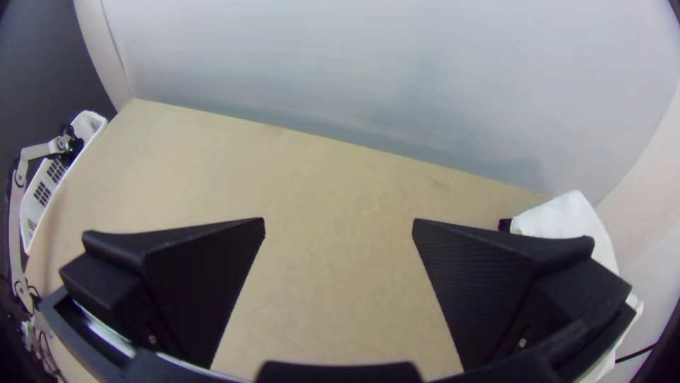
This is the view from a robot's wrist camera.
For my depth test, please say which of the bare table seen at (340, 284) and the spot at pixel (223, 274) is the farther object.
the bare table seen at (340, 284)

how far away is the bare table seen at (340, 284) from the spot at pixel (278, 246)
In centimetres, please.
approx. 9.4 cm

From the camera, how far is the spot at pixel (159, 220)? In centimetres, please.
approx. 31.0 cm

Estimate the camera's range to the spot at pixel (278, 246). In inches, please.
approx. 11.8 in

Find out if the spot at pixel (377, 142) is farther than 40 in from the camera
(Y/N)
N

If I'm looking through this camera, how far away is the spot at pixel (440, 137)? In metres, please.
approx. 0.493 m

